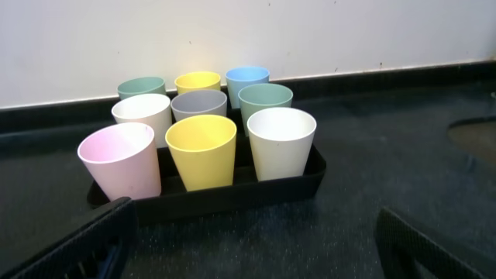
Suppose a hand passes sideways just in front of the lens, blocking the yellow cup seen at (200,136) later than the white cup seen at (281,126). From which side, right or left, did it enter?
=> right
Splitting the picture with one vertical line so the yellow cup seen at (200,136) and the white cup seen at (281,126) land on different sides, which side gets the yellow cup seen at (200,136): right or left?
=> left
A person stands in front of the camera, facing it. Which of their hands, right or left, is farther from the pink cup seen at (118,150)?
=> left
